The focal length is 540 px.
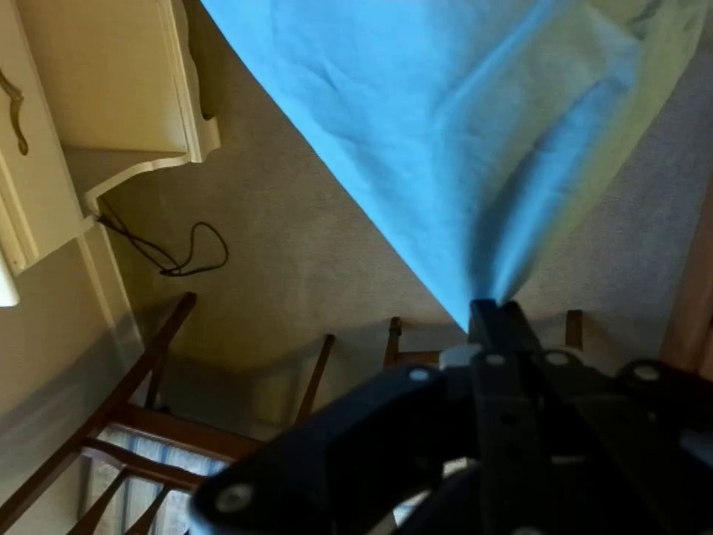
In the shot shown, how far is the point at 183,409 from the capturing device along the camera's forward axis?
1.773 metres

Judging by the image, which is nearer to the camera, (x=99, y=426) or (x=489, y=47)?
(x=489, y=47)

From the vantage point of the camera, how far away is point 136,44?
1.070 m

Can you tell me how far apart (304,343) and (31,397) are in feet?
2.115

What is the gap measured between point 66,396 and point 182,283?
0.383 m

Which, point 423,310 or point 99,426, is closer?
point 99,426

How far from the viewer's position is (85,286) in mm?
1445

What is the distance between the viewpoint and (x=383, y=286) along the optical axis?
1.410 metres

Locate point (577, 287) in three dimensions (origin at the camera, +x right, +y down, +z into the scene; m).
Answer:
(0.553, 0.049, 1.322)

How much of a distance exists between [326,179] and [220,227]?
0.314 meters

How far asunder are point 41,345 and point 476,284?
1383 mm

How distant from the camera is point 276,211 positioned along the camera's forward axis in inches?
53.21

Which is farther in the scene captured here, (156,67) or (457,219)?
(156,67)

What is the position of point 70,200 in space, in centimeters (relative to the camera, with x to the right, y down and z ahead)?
(-41.6, -9.7, 83.8)

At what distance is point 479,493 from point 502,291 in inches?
3.47

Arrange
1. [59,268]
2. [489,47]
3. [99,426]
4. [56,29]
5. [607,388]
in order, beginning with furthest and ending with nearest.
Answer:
[59,268], [99,426], [56,29], [489,47], [607,388]

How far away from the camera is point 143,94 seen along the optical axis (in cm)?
111.8

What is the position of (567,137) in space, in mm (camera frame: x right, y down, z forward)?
(63, -39, 160)

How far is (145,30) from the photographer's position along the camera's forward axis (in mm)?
1055

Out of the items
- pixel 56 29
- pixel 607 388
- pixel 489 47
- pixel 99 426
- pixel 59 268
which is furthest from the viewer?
pixel 59 268

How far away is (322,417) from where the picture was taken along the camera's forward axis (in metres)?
0.105

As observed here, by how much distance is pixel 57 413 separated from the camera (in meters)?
1.383

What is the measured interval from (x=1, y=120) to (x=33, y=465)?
3.083 ft
